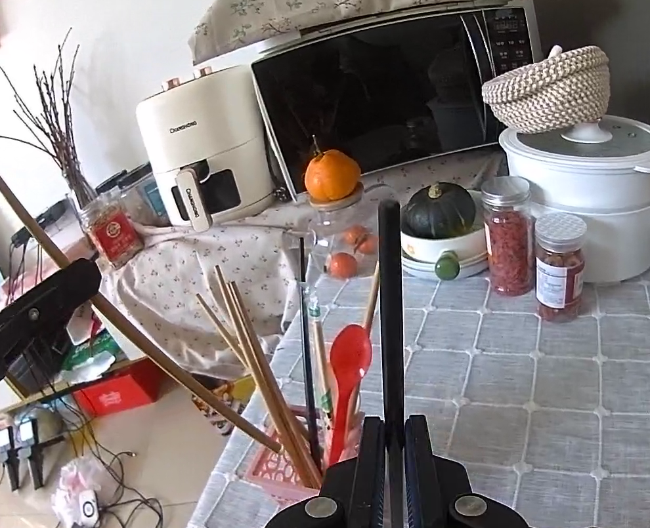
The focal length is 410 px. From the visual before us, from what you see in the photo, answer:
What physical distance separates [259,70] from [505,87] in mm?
357

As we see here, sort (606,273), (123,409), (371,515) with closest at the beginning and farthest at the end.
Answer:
(371,515) → (606,273) → (123,409)

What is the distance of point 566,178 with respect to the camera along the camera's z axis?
37.7 centimetres

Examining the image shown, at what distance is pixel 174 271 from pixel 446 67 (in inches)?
23.55

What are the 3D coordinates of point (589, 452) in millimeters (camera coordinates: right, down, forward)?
(229, 162, 271)

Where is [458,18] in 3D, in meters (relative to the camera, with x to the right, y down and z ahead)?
(0.184, -0.394, 0.524)

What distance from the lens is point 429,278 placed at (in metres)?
0.54

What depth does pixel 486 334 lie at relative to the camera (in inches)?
17.27

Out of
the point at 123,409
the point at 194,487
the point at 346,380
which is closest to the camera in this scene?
the point at 346,380

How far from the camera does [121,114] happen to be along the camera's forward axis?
886mm

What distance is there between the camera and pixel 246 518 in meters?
0.34

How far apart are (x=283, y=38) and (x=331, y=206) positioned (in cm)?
27.3

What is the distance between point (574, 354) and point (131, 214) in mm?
846

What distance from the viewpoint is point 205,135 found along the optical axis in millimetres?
677

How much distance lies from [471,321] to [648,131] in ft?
1.19

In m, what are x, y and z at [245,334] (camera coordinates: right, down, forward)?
(-0.062, 0.053, 0.309)

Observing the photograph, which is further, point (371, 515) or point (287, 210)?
point (287, 210)

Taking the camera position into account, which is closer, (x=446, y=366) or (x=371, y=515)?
(x=371, y=515)

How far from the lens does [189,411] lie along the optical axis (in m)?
0.96

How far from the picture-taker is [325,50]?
55.7 centimetres

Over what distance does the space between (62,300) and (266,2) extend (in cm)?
52.4

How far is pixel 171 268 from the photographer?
75.0cm

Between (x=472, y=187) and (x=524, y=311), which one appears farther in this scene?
(x=472, y=187)
